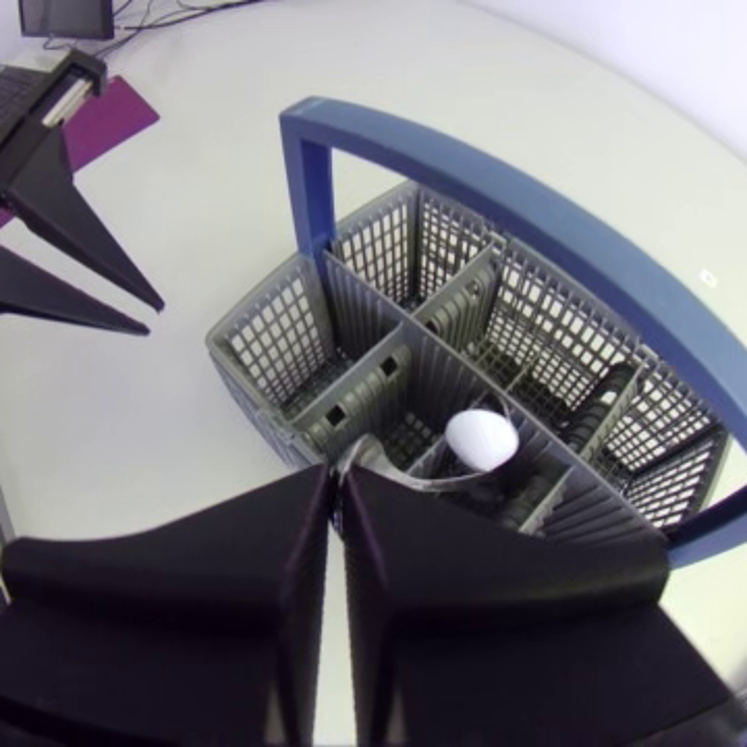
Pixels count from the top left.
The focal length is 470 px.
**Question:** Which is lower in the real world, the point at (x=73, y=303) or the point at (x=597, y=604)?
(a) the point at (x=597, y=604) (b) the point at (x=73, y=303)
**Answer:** (b)

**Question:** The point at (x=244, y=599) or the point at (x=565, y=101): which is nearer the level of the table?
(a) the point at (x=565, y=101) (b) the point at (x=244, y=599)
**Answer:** (a)

